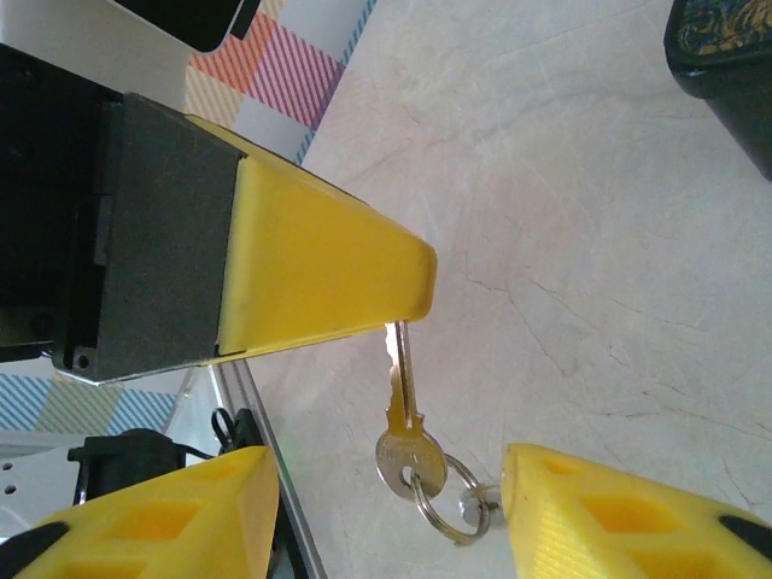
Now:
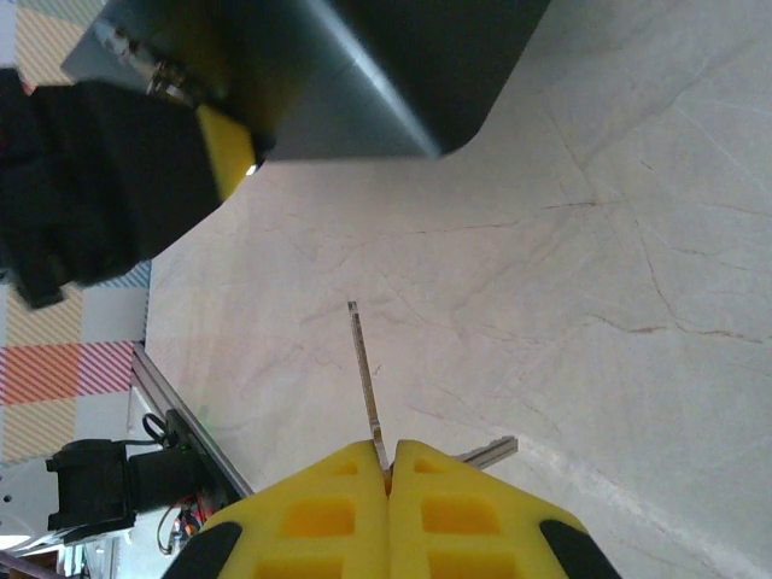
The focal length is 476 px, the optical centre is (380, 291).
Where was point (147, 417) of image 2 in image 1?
[218, 412]
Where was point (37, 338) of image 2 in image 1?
hidden
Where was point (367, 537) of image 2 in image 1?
on the gripper
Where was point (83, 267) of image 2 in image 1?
moved
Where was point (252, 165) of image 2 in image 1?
moved
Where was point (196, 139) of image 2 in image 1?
moved
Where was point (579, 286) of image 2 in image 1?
out of view
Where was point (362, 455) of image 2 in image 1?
on the gripper
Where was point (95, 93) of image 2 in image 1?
moved
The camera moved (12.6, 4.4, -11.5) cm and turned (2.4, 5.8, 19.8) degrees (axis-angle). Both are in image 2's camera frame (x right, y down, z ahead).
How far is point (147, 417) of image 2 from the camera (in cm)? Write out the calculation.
In image 1: (218, 412)
Lens distortion: small
With the camera's turn undone = (218, 412) rotated by (-2.4, -5.8, -19.8) degrees = (218, 497)
Shift in y = 497 − 417 = 80 px
Pixels from centre = 497 − 291 = 206 px
Depth = (focal length × move down − pixels from centre × move ahead) / shift = (476 × 4.4 − 206 × (-11.5)) / 80 = (2094.4 − (-2369)) / 80 = 4463.4 / 80 = 55.8 cm
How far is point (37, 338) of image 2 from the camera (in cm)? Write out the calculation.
In image 1: hidden, so can't triangulate
Estimated depth ≈ 66.9 cm
